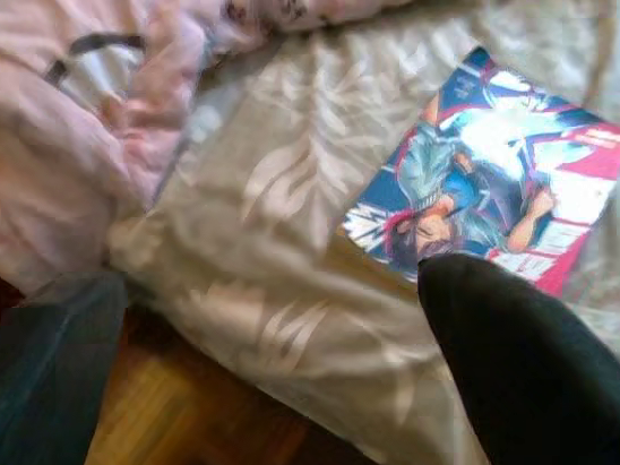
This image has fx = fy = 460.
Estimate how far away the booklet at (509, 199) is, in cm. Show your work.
Real size ~ 13.2 cm
Opposite edges: (404, 140), (584, 241)
Size in the image = sqrt((584 - 404)**2 + (241 - 140)**2) = 206 px
Depth = focal length * real size / size in the image = 460 * 13.2 / 206 = 29.5 cm
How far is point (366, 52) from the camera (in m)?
0.348
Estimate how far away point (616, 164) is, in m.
0.307
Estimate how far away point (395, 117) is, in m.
0.323
